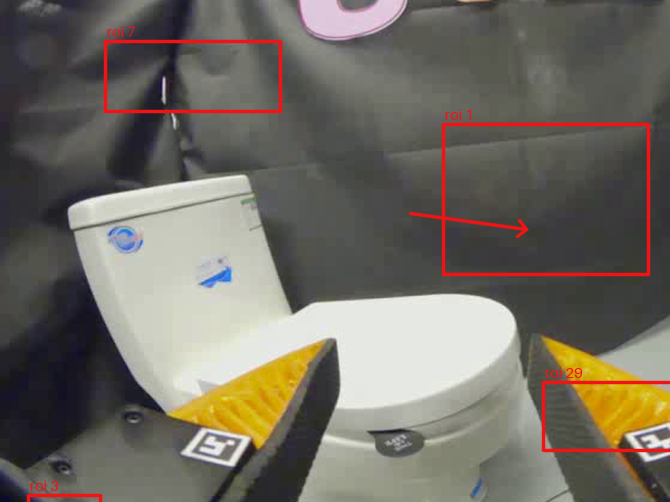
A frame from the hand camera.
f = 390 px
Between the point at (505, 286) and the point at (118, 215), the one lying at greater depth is the point at (505, 286).
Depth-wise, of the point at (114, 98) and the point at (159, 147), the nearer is the point at (114, 98).
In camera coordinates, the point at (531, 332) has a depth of 87.5 cm.
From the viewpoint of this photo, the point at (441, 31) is 70.6 cm away.
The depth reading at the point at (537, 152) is 72.7 cm.
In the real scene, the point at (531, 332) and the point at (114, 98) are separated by 115.5 cm, point to point.
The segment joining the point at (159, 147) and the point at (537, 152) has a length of 86.4 cm.
